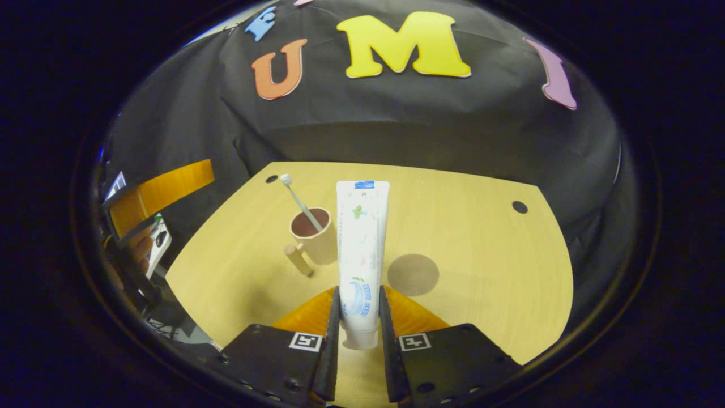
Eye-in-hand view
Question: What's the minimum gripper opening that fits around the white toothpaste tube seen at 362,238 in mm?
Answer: 29

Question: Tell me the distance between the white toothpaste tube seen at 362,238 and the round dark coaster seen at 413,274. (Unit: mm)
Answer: 252

